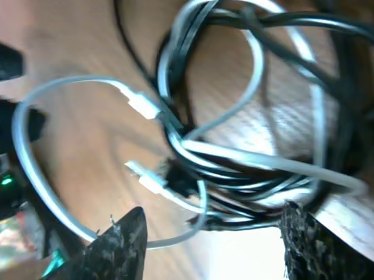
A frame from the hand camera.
The distance from the camera to point column 348, row 257 comes out to 57mm.
From where the picture was taken, point column 197, row 20 is about 129mm away.
The Euclidean distance from point column 316, row 153 to point column 198, row 262 measures 111mm.
